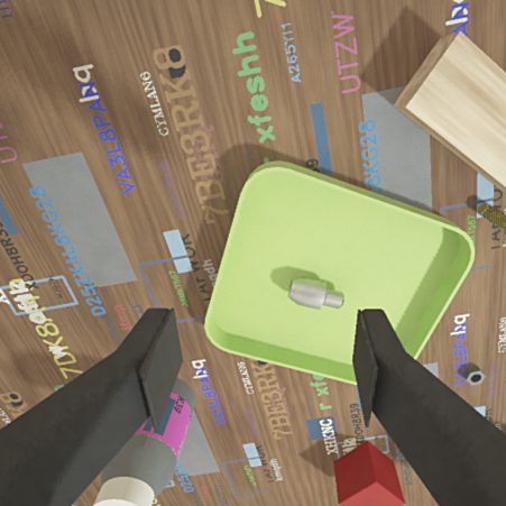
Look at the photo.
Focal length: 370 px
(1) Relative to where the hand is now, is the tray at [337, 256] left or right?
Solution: Right.
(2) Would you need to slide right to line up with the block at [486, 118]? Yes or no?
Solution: Yes.
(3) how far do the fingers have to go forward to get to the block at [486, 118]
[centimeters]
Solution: 9.0 centimeters.
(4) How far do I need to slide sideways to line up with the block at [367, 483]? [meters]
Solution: Right: 0.063 meters.
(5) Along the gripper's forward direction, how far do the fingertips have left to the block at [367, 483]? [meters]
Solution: 0.069 meters.
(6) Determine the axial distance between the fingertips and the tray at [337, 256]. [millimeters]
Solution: 108 millimeters.
